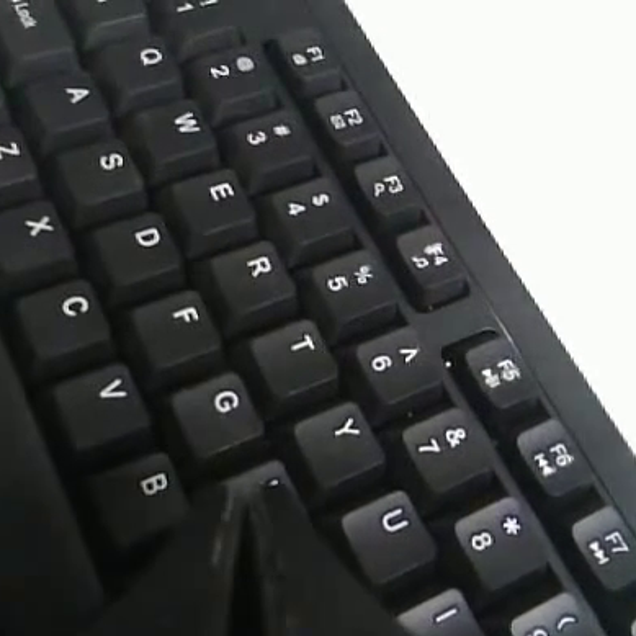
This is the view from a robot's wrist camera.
To aim at the keyboard at (100,260), where should the TCP go, across and up or down?
(1) right: 2.7 cm; down: 3.7 cm (2) left: 2.7 cm; up: 3.7 cm (3) right: 2.7 cm; up: 3.7 cm (4) left: 2.7 cm; down: 3.7 cm
2
What forward advance puts the fingertips level with the keyboard at (100,260)?
(1) 3.5 cm (2) 5.5 cm
2
